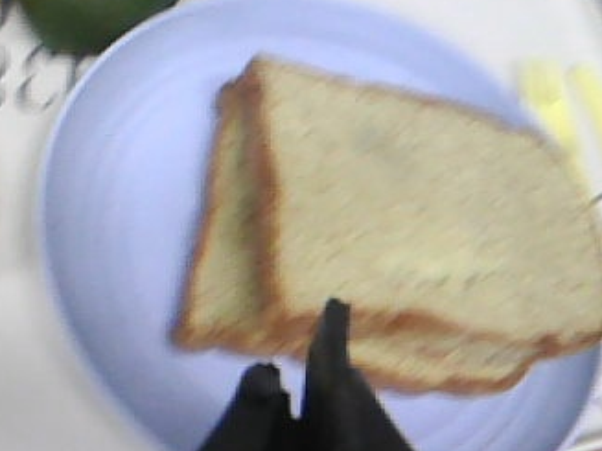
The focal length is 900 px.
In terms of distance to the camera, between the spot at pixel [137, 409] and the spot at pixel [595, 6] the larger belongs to the spot at pixel [595, 6].
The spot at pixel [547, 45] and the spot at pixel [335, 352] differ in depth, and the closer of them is the spot at pixel [335, 352].
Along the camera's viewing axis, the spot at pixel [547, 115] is 425 mm out.
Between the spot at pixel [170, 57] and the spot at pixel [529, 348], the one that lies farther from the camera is the spot at pixel [170, 57].
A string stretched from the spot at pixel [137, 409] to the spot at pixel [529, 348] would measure 133 mm.
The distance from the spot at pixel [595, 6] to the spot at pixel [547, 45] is 34 mm.
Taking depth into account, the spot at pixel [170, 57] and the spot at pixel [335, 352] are 271 mm apart.
